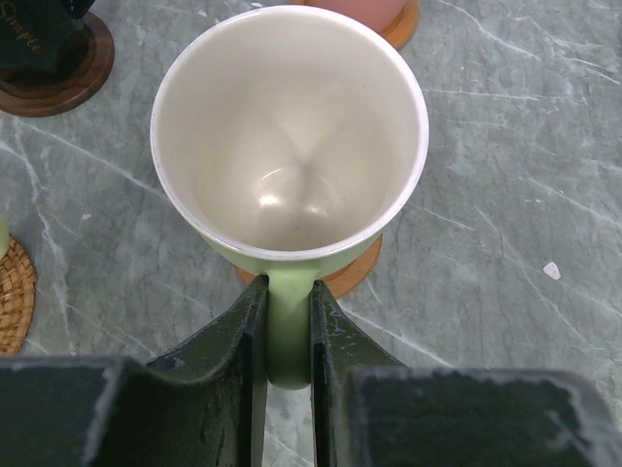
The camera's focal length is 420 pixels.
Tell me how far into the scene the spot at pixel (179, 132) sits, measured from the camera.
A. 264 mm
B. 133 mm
B.
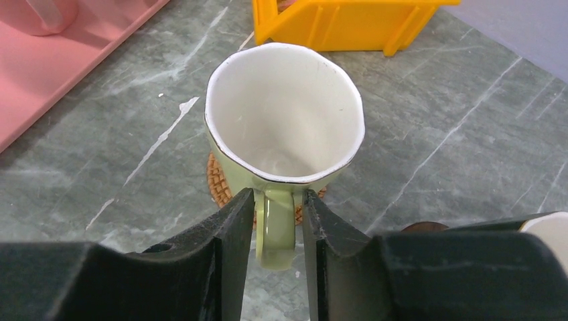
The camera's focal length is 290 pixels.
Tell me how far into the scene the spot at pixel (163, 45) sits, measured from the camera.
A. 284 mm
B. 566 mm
A.
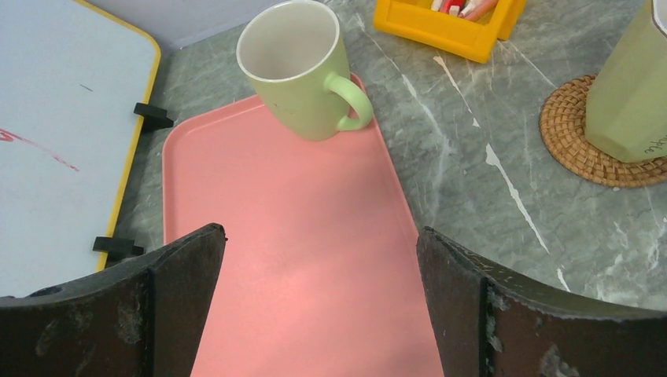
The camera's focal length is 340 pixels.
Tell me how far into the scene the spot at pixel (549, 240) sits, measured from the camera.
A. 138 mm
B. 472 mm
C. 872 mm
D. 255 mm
D.
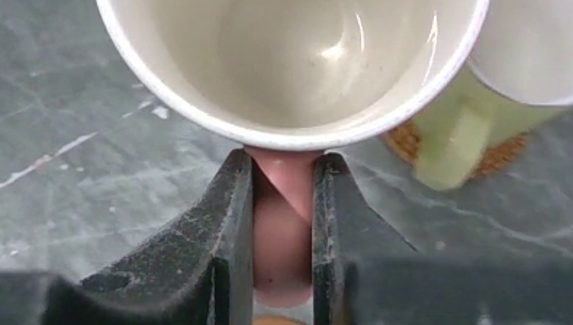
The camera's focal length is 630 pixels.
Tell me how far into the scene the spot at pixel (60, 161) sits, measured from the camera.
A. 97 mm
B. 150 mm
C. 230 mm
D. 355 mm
D.
